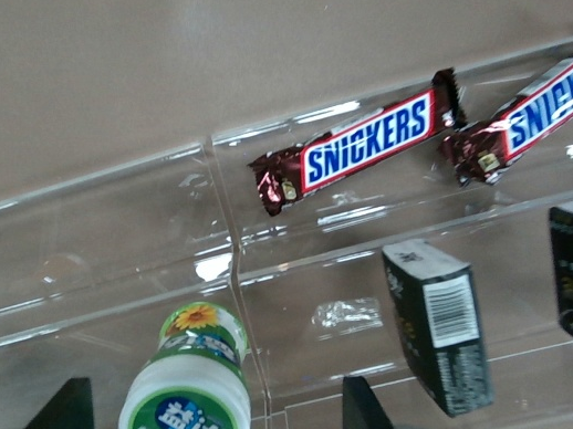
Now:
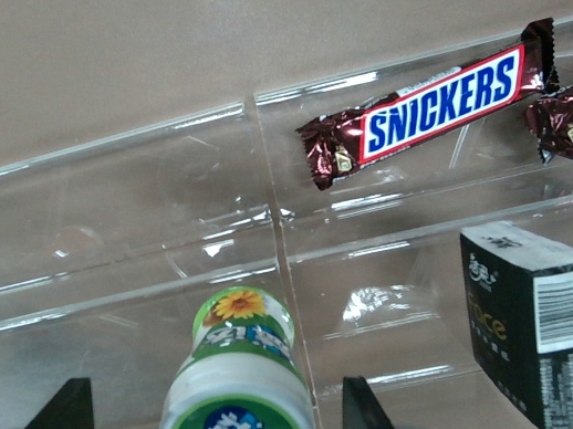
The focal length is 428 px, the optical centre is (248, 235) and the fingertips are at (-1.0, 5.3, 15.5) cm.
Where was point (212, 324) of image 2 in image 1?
[171, 334]
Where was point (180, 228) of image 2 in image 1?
[153, 253]
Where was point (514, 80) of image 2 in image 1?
[427, 118]
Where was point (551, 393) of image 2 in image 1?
[450, 381]
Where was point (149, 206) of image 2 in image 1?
[126, 234]
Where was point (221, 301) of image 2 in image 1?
[181, 315]
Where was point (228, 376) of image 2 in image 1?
[173, 372]
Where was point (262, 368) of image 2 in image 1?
[203, 366]
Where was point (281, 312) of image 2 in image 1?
[233, 323]
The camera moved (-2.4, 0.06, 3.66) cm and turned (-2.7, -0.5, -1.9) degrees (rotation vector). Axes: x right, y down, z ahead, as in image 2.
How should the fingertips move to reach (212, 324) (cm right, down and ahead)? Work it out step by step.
Same point in image 1: (171, 334)
Lens distortion: small
Without the rotation = (171, 334) rotated by (2.7, 0.5, 1.9) degrees = (173, 310)
Shift in x = 173 - 212 = -39 px
Pixels from centre = 173 - 248 = -75 px
Depth = (focal length * move right - pixels from centre * move ahead) / shift = (428 * (-2.4) - (-75) * 3.66) / (-39) = (-1027.2 - (-274.5)) / (-39) = -752.7 / (-39) = 19.3 cm
Right of the camera = (x - centre x) * depth / focal length = (212 - 248) * 19.3 / 428 = -1.6 cm
Down from the camera = (y - centre y) * depth / focal length = (324 - 235) * 19.3 / 428 = 4.0 cm
Offset = (right, down, depth) - fingertips = (-1.6, 4.0, 19.3) - (-1.0, 5.3, 15.5) = (-0.6, -1.3, 3.8) cm
Between the fingers? no
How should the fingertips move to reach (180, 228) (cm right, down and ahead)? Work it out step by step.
Same point in image 1: (153, 253)
Lens distortion: small
Without the rotation = (153, 253) rotated by (2.7, 0.5, 1.9) degrees = (157, 230)
Shift in x = 157 - 180 = -23 px
Pixels from centre = 157 - 248 = -91 px
Depth = (focal length * move right - pixels from centre * move ahead) / shift = (428 * (-2.4) - (-91) * 3.66) / (-23) = (-1027.2 - (-333.06)) / (-23) = -694.14 / (-23) = 30.2 cm
Right of the camera = (x - centre x) * depth / focal length = (180 - 248) * 30.2 / 428 = -4.8 cm
Down from the camera = (y - centre y) * depth / focal length = (228 - 235) * 30.2 / 428 = -0.5 cm
Offset = (right, down, depth) - fingertips = (-4.8, -0.5, 30.2) - (-1.0, 5.3, 15.5) = (-3.8, -5.8, 14.7) cm
Between the fingers? no
